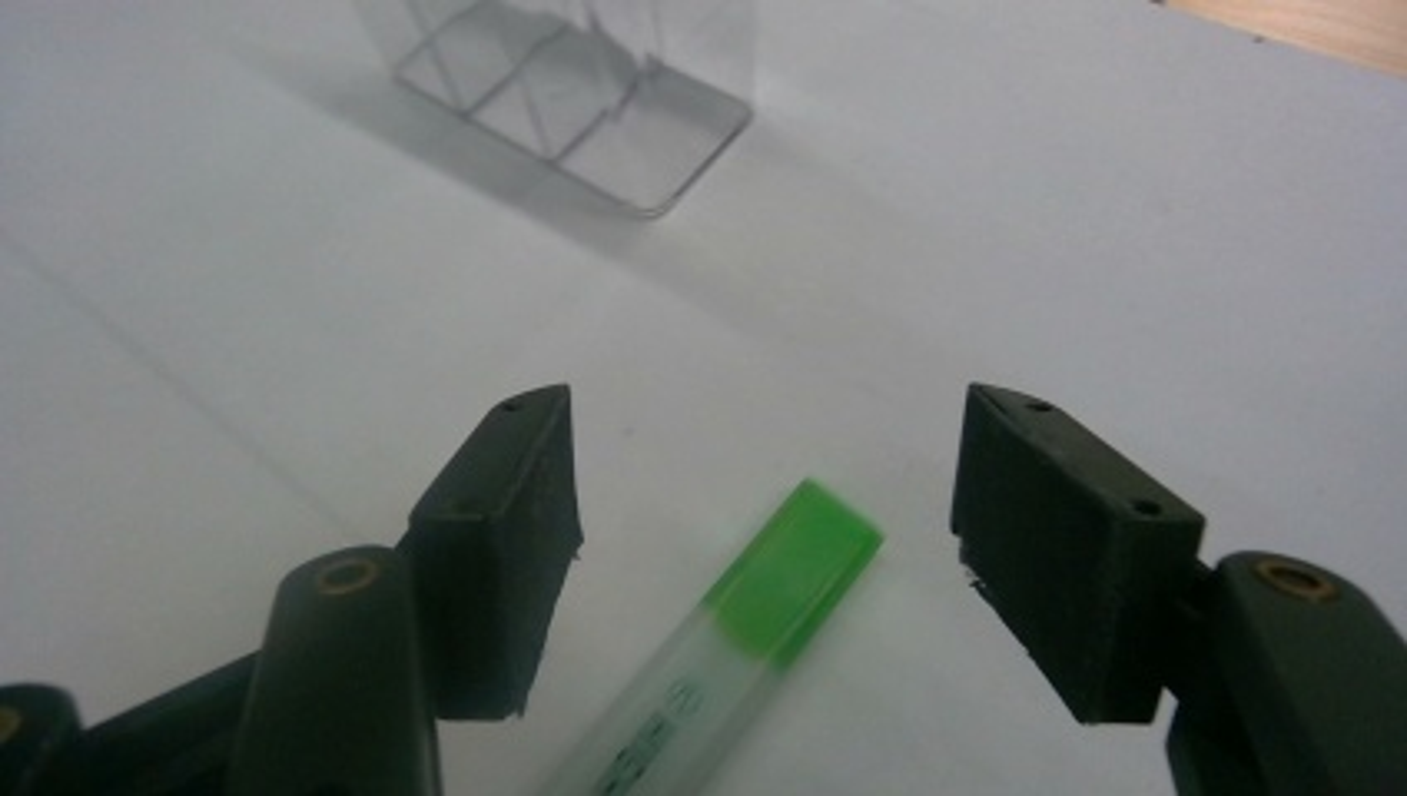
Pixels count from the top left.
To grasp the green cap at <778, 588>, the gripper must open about 2cm.
